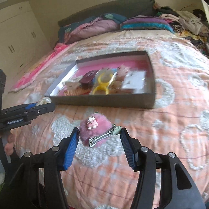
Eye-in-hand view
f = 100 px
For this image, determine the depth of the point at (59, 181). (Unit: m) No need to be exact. 0.04 m.
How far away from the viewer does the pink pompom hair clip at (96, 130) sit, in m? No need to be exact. 0.10 m.
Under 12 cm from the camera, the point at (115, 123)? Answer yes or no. No.
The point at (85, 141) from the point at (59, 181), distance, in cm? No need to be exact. 6 cm.
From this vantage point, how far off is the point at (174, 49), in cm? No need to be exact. 34 cm.
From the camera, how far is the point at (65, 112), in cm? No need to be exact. 24 cm.
